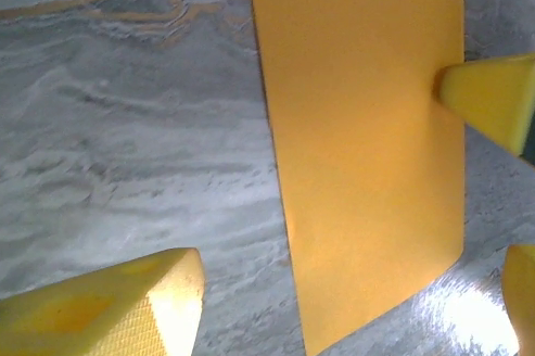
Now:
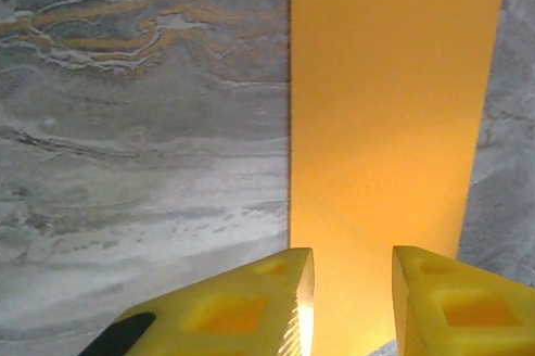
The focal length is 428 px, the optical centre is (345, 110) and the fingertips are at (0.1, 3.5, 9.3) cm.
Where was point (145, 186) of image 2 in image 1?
[183, 141]
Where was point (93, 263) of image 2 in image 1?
[144, 209]
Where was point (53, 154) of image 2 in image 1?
[108, 111]
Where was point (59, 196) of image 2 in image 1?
[113, 148]
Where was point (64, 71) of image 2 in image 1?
[113, 40]
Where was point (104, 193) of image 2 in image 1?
[149, 147]
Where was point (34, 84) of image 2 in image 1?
[90, 50]
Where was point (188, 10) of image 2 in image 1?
out of view
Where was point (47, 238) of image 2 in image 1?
[106, 184]
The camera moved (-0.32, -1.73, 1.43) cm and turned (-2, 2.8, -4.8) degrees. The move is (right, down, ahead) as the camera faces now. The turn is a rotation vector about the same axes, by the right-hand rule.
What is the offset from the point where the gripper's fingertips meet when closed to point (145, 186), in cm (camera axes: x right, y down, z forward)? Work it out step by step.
Same point in image 1: (183, 141)
Lens distortion: small
With the camera's turn undone = (183, 141) rotated by (2, -2.8, 4.8) degrees = (157, 112)
Disparity in y = 112 - 186 = -74 px
Pixels from centre = 112 - 110 = 2 px
Depth = (focal length * move down - pixels from centre * move ahead) / disparity = (428 * (-1.73) - 2 * 1.43) / (-74) = (-740.44 - 2.86) / (-74) = -743.3 / (-74) = 10.0 cm
Right of the camera = (x - centre x) * depth / focal length = (145 - 345) * 10.0 / 428 = -4.7 cm
Down from the camera = (y - centre y) * depth / focal length = (186 - 110) * 10.0 / 428 = 1.8 cm
From the fingertips = (right, down, depth) - fingertips = (-4.7, 1.8, 10.0) - (0.1, 3.5, 9.3) = (-4.8, -1.7, 0.7) cm
Between the fingers? maybe
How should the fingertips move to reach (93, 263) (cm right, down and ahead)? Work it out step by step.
Same point in image 1: (144, 209)
Lens distortion: small
With the camera's turn undone = (144, 209) rotated by (2, -2.8, 4.8) degrees = (112, 177)
Disparity in y = 177 - 263 = -86 px
Pixels from centre = 177 - 110 = 67 px
Depth = (focal length * move down - pixels from centre * move ahead) / disparity = (428 * (-1.73) - 67 * 1.43) / (-86) = (-740.44 - 95.81) / (-86) = -836.25 / (-86) = 9.7 cm
Right of the camera = (x - centre x) * depth / focal length = (93 - 345) * 9.7 / 428 = -5.7 cm
Down from the camera = (y - centre y) * depth / focal length = (263 - 110) * 9.7 / 428 = 3.5 cm
From the fingertips = (right, down, depth) - fingertips = (-5.7, 3.5, 9.7) - (0.1, 3.5, 9.3) = (-5.8, 0.0, 0.4) cm
Between the fingers? no
